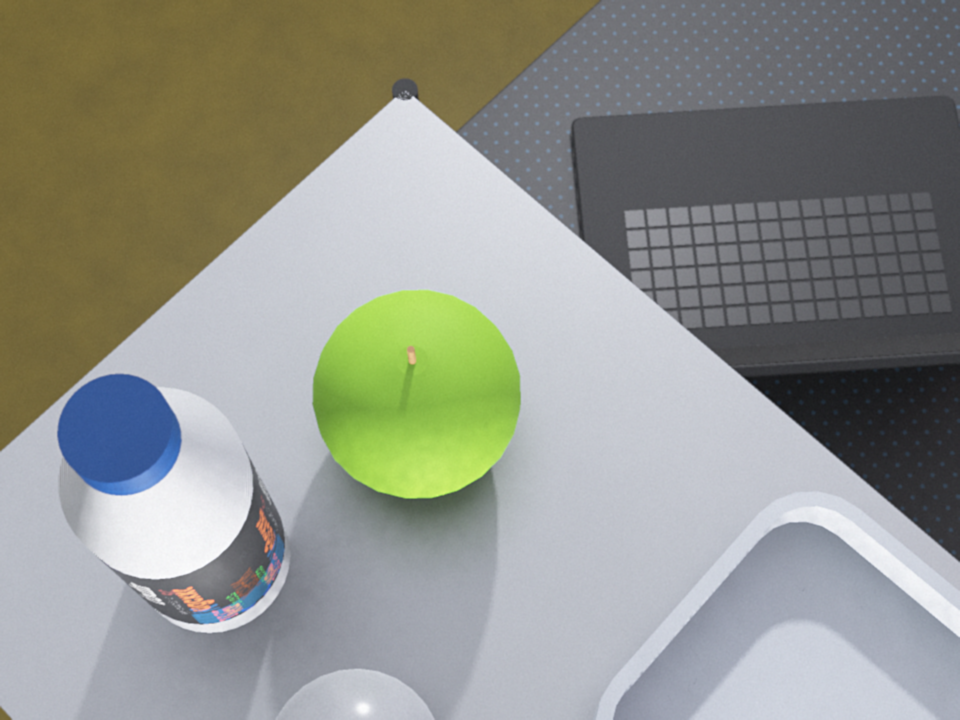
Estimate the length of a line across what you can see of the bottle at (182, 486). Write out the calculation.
Actual size ~ 5.2 cm
Edge pixels: (105, 564), (236, 433)
Size in pixels = sqrt((236 - 105)**2 + (564 - 433)**2) = 185 px
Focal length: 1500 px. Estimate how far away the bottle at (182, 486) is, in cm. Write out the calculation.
Distance = focal length * actual size / size in pixels = 1500 * 5.2 / 185 = 42.2 cm
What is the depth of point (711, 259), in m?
1.266
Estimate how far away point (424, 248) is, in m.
0.571
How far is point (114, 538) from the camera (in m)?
0.416
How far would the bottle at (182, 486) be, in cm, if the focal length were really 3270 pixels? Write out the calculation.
Distance = focal length * actual size / size in pixels = 3270 * 5.2 / 185 = 91.9 cm
